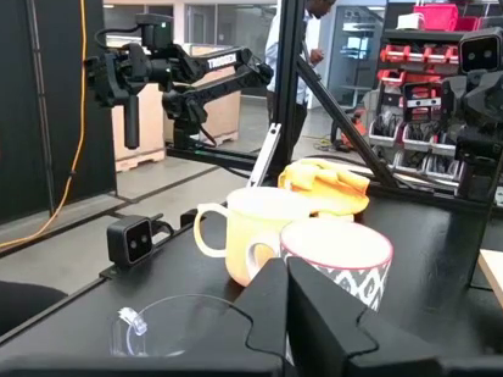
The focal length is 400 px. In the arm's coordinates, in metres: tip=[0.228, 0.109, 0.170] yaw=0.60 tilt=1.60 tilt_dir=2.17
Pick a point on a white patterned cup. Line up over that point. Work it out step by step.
White patterned cup: pixel (339, 245)
Going straight down, the gripper lands: below the image
Gap right in the image ≈ 0.061 m
Gap up in the image ≈ 0.167 m
Image right, in the arm's axes = (cos(yaw), sin(yaw)) = (cos(0.60), sin(0.60)) = (0.825, 0.565)
Image up, in the arm's axes = (-sin(yaw), cos(yaw)) = (-0.565, 0.825)
Move = gap right × image right + gap up × image up = 0.061 × (0.825, 0.565) + 0.167 × (-0.565, 0.825) = (-0.044, 0.172) m
New position = tip + move = (0.228, 0.109) + (-0.044, 0.172) = (0.184, 0.281) m
Length of the move = √((-0.044)² + 0.172²) = 0.178 m
Lined up before the move (within 0.02 m)? 0.178 ≥ 0.02, so no
